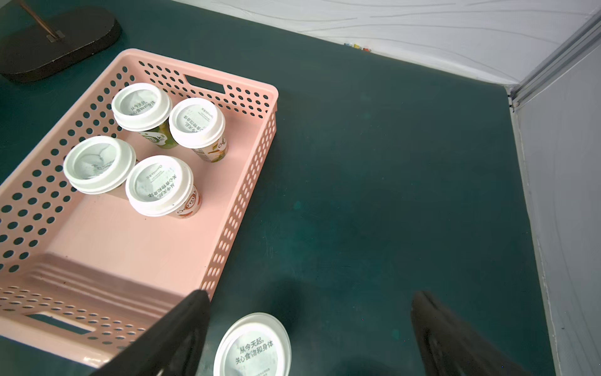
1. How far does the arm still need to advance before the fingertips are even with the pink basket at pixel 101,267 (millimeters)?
144 millimeters.
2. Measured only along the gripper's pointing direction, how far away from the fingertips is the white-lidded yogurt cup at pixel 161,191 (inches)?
6 inches.
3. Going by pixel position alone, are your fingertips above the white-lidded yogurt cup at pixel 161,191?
No.
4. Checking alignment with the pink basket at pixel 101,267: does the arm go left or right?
Left.
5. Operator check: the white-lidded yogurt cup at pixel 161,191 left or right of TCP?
Left.
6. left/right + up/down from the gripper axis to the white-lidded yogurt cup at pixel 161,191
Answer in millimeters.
Left by 179 millimeters / down by 35 millimeters.
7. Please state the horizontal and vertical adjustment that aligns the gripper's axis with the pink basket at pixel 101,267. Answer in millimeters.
Left by 280 millimeters / down by 134 millimeters.
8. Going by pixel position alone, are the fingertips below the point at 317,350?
No.
